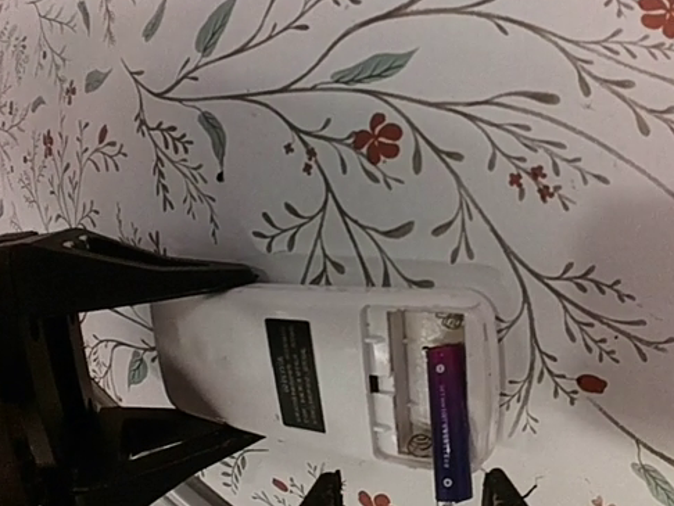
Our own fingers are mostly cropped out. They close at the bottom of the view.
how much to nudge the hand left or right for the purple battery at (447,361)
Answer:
Right 10 mm
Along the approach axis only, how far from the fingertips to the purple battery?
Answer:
Approx. 34 mm
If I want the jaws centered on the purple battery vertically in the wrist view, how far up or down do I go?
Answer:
Up 9 mm
